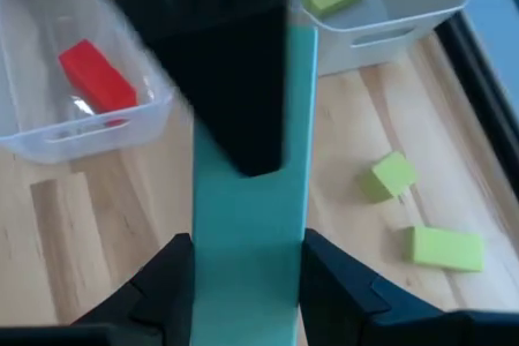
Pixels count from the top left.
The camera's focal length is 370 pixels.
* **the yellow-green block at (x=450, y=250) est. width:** 0.031 m.
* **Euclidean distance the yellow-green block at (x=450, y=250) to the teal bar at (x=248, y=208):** 0.288 m.
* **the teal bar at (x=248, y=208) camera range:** 0.093 m.
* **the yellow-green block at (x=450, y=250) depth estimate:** 0.304 m.
